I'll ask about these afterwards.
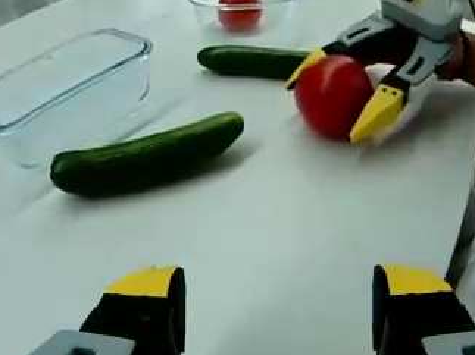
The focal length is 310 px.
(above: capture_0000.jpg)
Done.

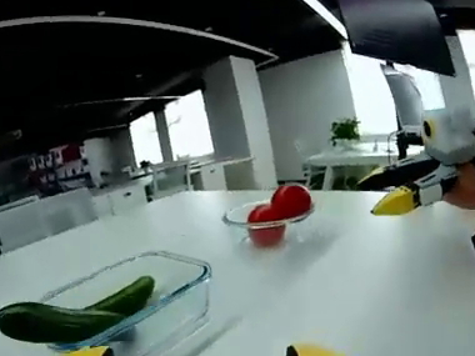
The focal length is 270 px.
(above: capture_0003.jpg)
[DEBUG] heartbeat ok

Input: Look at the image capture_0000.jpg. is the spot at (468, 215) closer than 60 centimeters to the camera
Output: yep
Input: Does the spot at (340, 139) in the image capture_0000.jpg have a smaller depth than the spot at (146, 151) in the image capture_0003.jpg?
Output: yep
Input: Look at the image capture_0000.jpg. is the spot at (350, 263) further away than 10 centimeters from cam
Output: yep
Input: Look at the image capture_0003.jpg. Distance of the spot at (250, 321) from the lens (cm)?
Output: 25.3
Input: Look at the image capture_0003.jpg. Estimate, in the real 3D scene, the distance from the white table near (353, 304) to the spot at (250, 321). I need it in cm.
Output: 11.8
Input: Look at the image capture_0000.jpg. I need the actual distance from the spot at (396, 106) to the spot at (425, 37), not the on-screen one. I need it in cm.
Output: 8.7
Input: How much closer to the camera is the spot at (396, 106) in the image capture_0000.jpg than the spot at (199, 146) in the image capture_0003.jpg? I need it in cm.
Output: 582.5
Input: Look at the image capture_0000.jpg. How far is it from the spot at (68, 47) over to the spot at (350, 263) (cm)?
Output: 38.4
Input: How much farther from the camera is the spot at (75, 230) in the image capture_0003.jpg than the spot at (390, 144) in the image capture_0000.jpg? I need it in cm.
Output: 61.8
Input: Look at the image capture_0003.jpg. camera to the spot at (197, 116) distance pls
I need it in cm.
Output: 591.2
